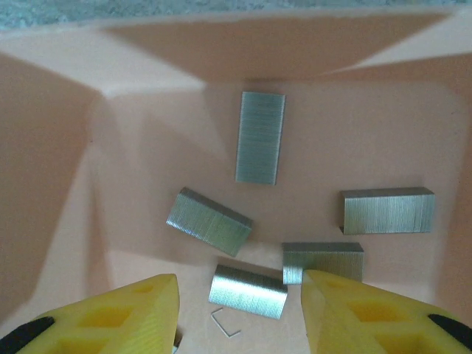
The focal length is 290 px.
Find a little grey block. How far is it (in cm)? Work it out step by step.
Position in the image: (197, 215)
Edges: (174, 204), (246, 240)
Apparent span = sqrt((246 - 174)^2 + (240 - 204)^2) = 80 px
Actual span ≈ 2.6 cm
Depth = focal length * actual span / apparent span = 290 * 2.6 / 80 = 9.4 cm
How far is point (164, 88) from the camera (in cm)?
8.6
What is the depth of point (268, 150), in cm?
8.3
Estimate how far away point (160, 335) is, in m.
0.075
